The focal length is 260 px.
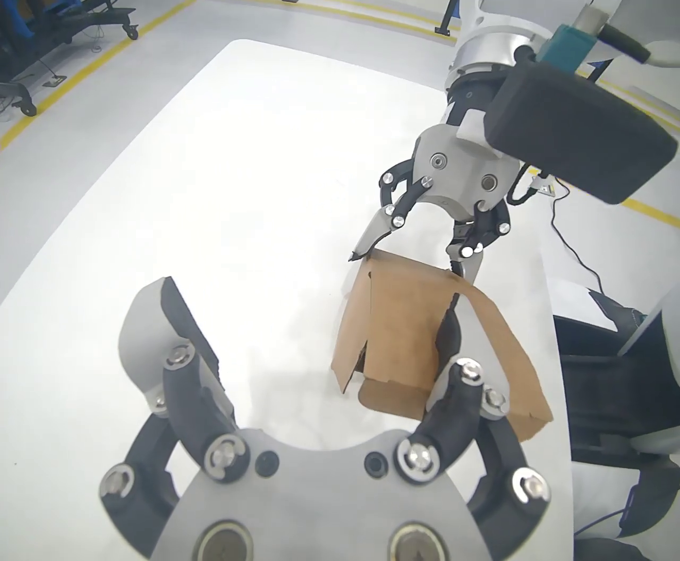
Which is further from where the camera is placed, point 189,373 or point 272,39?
point 272,39

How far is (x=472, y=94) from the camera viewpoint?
0.17 meters

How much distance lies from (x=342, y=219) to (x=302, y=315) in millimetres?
137

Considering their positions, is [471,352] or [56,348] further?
[56,348]

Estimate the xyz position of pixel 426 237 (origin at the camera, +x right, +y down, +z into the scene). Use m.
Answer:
(0.132, -0.062, 0.329)

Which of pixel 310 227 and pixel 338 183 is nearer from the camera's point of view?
pixel 310 227

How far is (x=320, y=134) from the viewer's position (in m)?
0.39

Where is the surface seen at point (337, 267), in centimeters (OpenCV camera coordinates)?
(1.4, -2.0, 28.9)

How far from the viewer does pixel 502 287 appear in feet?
1.02

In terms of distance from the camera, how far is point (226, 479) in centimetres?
5.2

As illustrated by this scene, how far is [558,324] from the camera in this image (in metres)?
0.59

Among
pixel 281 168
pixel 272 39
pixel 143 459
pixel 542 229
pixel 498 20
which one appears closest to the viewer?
pixel 143 459

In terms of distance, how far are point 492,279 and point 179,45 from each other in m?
2.50

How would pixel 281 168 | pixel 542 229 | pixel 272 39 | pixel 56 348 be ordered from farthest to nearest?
pixel 272 39, pixel 542 229, pixel 281 168, pixel 56 348

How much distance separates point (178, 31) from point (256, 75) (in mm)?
2280

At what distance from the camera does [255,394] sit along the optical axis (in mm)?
221

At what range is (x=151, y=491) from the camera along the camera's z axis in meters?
0.07

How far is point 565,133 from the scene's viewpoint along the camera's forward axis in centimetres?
8.8

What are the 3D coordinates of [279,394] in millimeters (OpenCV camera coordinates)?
(-40, 96, 224)

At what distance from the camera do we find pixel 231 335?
239 millimetres

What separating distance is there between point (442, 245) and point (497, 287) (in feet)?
0.28

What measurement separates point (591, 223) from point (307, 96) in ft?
5.39

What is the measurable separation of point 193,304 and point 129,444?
0.406ft
